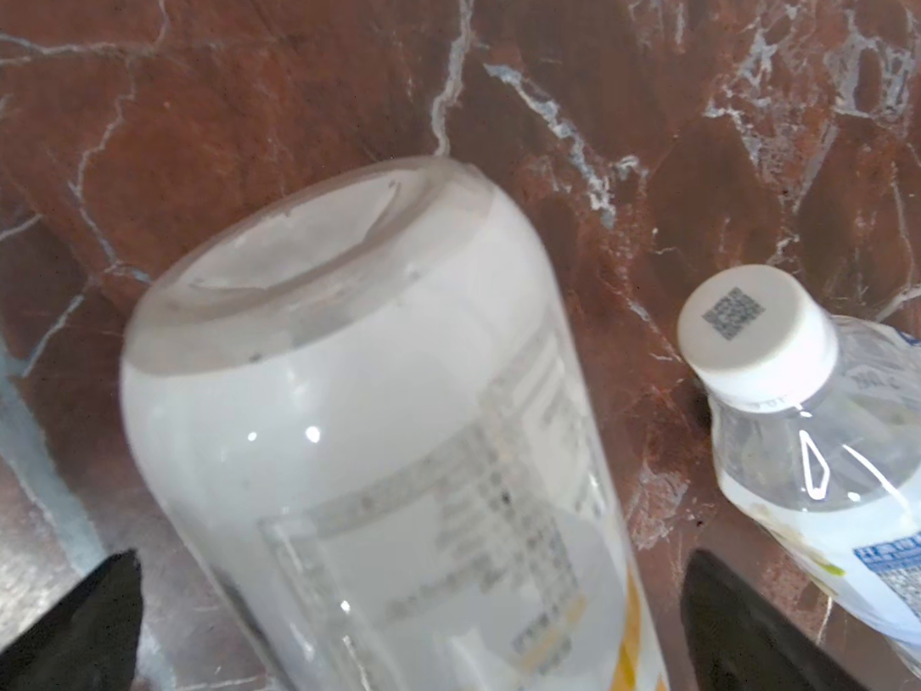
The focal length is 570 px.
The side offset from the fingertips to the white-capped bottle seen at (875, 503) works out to 0.109 m right.
